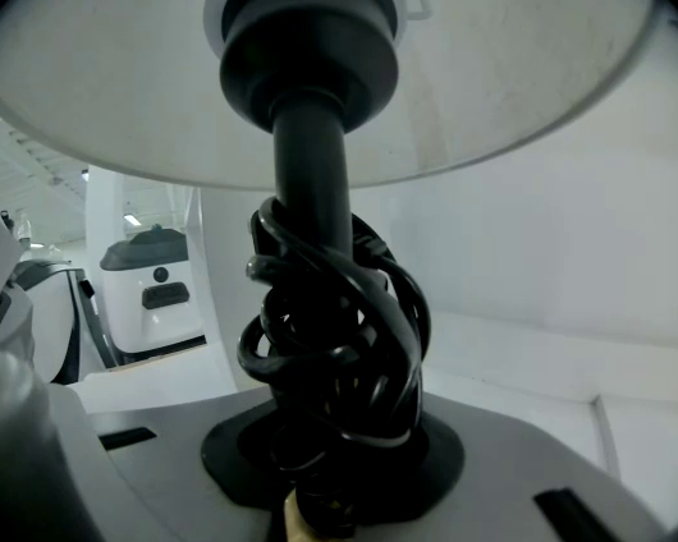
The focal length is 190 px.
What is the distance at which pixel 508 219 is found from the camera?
0.565 ft

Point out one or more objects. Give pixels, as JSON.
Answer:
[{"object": "black cord", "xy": [331, 334]}, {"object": "black stem", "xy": [311, 152]}]

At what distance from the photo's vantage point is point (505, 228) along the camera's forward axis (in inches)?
6.92

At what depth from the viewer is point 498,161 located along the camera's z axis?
167 mm

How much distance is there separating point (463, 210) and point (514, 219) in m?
0.061

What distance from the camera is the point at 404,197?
26.6 centimetres

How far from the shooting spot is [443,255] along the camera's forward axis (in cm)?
23.8

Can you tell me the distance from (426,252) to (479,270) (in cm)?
7.4

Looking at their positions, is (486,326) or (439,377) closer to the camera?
(486,326)

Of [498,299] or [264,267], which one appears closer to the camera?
[264,267]

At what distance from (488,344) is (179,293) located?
843 mm

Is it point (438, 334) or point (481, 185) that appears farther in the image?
point (438, 334)

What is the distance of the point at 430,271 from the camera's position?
0.254 metres

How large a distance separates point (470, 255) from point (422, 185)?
112mm

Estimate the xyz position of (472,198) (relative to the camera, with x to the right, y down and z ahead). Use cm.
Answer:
(16.0, -8.8, 19.8)

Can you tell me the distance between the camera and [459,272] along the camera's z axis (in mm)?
224

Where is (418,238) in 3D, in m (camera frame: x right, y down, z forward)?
(0.113, -0.047, 0.260)

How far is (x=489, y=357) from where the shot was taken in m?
0.187
